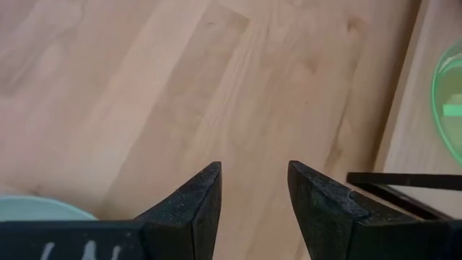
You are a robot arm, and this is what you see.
### Tell me the along-axis distance from the gripper's tips to the pale teal plate near column 22, row 208.
4.9 cm

### the move, not forward, that aims the claw at the pale teal plate near column 22, row 208?
17.1 cm left / 6.0 cm down

